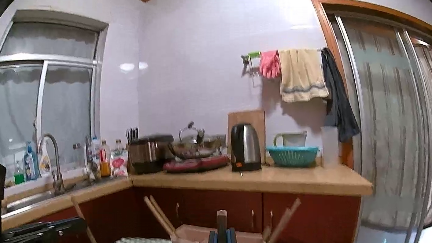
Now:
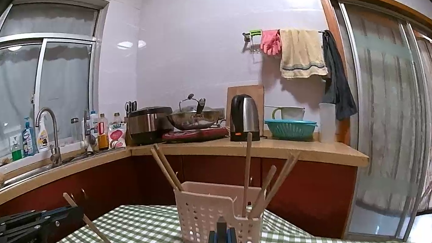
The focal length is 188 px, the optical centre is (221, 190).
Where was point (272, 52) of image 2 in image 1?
[271, 75]
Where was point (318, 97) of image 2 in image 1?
[319, 119]
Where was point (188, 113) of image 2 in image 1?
[188, 143]
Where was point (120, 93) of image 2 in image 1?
[121, 119]
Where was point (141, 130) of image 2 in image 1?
[142, 159]
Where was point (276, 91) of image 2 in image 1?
[276, 116]
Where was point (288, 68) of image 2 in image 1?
[288, 91]
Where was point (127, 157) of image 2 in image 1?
[128, 188]
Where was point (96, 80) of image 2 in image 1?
[98, 105]
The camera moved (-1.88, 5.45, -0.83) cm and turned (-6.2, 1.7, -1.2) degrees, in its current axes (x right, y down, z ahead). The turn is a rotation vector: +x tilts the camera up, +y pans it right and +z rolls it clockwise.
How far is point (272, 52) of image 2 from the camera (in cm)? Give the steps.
In image 1: (271, 75)
Lens distortion: too large to triangulate
Estimated depth ≈ 86.3 cm
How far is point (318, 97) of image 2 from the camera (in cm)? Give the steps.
In image 1: (319, 119)
Lens distortion: too large to triangulate
Estimated depth ≈ 94.7 cm
